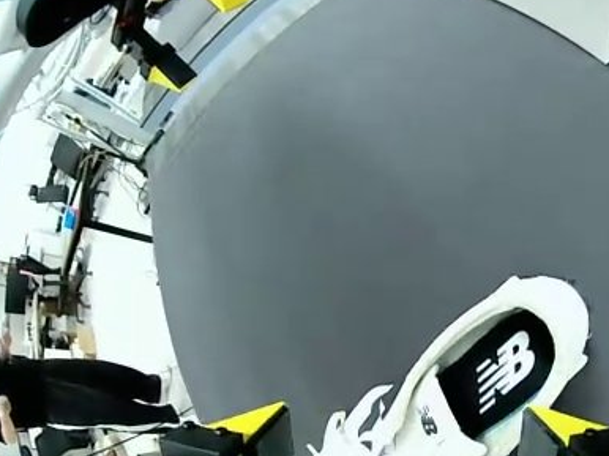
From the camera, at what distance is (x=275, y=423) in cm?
9.1

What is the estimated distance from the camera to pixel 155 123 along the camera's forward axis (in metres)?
0.97

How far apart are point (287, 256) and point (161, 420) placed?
1712 millimetres

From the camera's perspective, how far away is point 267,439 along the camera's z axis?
0.08 meters

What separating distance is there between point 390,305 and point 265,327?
15.5cm

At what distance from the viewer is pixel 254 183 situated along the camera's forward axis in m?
0.45

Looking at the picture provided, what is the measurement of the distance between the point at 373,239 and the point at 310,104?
226 millimetres

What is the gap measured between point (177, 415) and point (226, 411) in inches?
64.80

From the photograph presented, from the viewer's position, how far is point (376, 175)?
1.081ft

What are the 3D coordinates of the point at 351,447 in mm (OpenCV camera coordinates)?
(25, 156, 200)

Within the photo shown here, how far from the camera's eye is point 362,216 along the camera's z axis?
0.33 meters

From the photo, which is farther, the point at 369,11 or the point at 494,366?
the point at 369,11

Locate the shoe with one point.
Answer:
(399,445)

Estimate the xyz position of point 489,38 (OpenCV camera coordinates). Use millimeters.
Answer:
(190, -236, 301)

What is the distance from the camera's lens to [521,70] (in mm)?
266

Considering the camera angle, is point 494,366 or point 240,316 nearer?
point 494,366

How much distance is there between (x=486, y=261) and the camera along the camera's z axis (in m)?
0.24

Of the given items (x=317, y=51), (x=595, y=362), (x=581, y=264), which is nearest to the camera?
(x=595, y=362)
